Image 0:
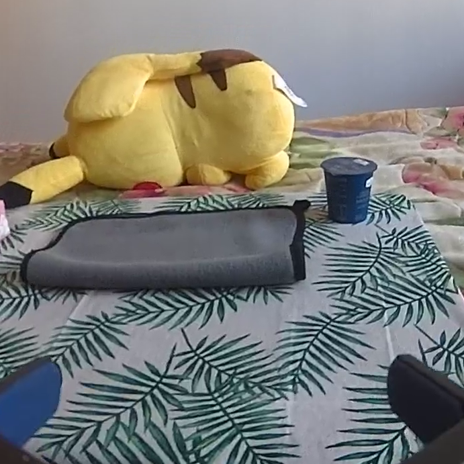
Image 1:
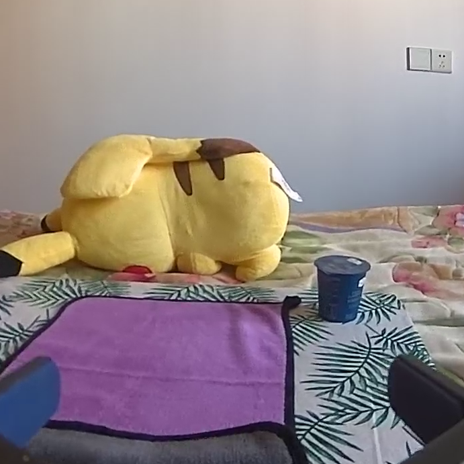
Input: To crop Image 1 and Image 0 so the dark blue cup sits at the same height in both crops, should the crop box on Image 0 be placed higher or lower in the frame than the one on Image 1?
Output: higher
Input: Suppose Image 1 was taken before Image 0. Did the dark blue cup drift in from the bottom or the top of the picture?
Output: the bottom
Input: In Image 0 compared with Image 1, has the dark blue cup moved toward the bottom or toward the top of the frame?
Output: toward the top
